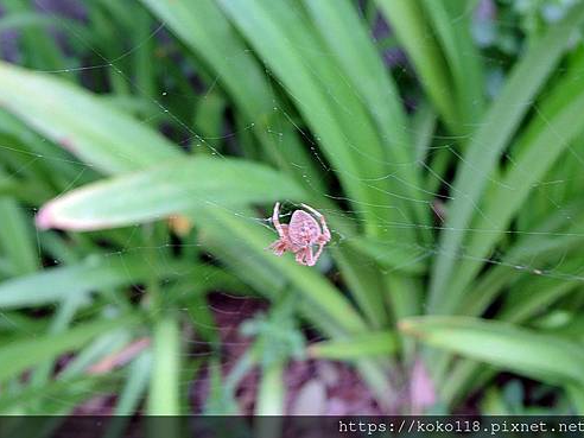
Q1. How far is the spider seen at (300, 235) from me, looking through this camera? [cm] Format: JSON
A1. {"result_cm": 34.0}

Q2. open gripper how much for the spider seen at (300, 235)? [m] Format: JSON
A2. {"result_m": 0.018}

